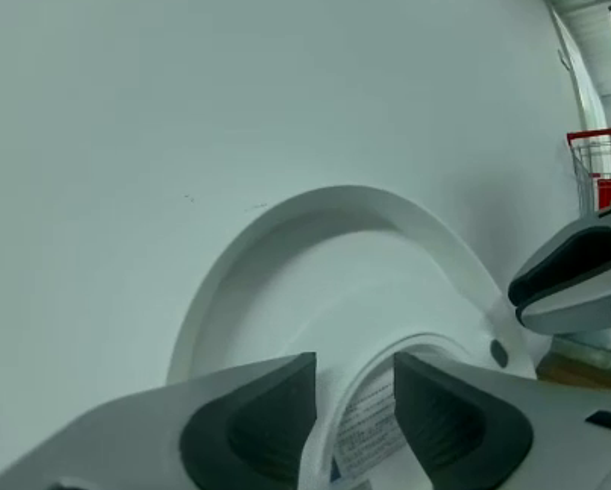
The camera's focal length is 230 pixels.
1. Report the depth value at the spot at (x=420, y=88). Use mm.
277 millimetres from the camera.
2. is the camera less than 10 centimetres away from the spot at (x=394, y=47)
no
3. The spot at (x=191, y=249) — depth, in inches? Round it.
8 inches or so.
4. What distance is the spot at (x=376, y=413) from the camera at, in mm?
Approximately 192 millimetres.
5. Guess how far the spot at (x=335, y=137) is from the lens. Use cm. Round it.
It's 24 centimetres away.
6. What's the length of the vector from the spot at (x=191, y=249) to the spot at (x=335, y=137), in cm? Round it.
18 centimetres or so.
